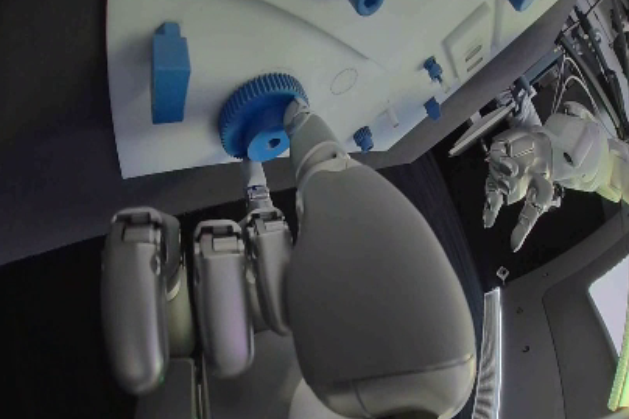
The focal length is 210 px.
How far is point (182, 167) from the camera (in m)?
0.144
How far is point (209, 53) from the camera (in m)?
0.082
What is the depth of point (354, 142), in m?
0.268
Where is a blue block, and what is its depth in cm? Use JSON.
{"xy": [170, 70], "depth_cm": 5.5}
